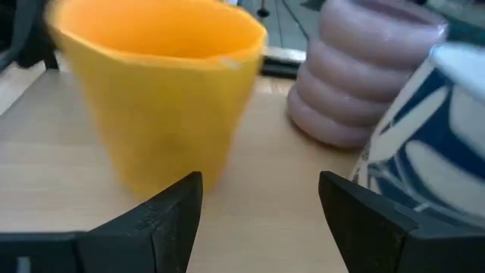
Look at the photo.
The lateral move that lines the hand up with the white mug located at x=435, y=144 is 66mm right.
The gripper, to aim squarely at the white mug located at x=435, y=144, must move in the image up.
